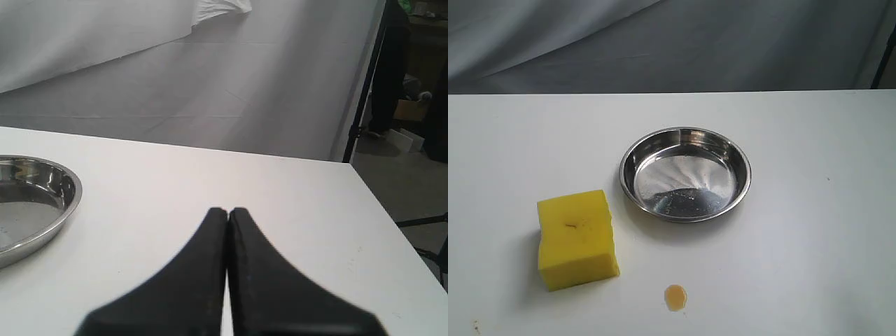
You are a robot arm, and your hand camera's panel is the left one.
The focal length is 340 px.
do i go right to grab the plate located at (32, 203)?
Answer: no
i need the depth for the plate located at (32, 203)
Use cm.
Answer: about 48.0 cm
